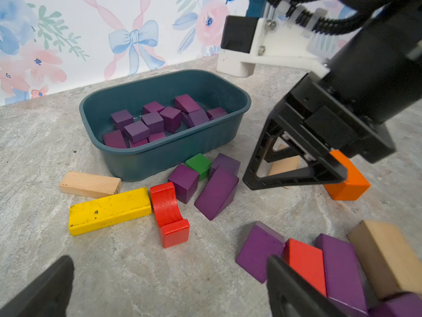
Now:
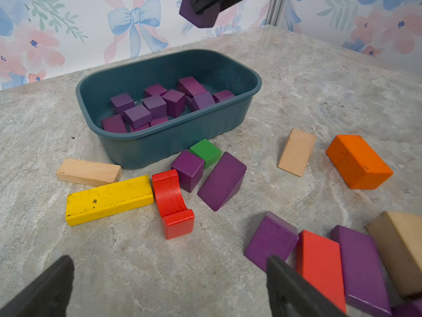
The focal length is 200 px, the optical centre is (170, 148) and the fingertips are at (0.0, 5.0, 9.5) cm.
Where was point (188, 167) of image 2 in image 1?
[183, 180]
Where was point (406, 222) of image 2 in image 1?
[380, 230]
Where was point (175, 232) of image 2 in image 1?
[172, 241]
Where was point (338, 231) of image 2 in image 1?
[321, 239]
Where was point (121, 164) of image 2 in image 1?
[121, 176]
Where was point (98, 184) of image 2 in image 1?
[100, 196]
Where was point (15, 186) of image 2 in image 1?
[19, 198]
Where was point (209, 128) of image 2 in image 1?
[203, 143]
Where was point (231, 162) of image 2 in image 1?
[224, 175]
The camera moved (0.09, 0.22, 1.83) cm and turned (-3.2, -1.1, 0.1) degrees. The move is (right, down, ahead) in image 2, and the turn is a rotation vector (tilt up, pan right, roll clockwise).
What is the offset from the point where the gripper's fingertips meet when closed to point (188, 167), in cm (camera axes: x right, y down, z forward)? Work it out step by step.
Same point in image 1: (183, 180)
Lens distortion: small
Without the rotation = (183, 180) rotated by (3.2, 1.1, -0.1) degrees = (187, 169)
Shift in y = 169 - 167 = 2 px, too small to triangulate
Depth ≈ 22.1 cm
Right of the camera = (x - centre x) × depth / focal length = (188 - 170) × 22.1 / 200 = 2.0 cm
Down from the camera = (y - centre y) × depth / focal length = (167 - 148) × 22.1 / 200 = 2.1 cm
From the fingertips = (right, down, depth) - fingertips = (2.0, 2.1, 22.1) - (0.0, 5.0, 9.5) = (2.0, -2.9, 12.6) cm
Would closing now pinch that exact spot? no
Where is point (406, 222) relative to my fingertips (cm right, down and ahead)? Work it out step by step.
Same point in image 1: (380, 230)
Lens distortion: small
Without the rotation = (380, 230) rotated by (3.2, 1.1, -0.1) degrees = (384, 218)
Shift in x = 384 - 406 = -22 px
Pixels from centre = 384 - 170 = 214 px
Depth = (focal length × move right - pixels from centre × move ahead) / shift = (200 × 0.09 - 214 × 1.83) / (-22) = (18 - 391.62) / (-22) = -373.62 / (-22) = 17.0 cm
Right of the camera ≈ 20.1 cm
Down from the camera ≈ 5.9 cm
From the fingertips = (right, down, depth) - fingertips = (20.1, 5.9, 17.0) - (0.0, 5.0, 9.5) = (20.1, 0.9, 7.5) cm
Would closing now pinch that exact spot? no
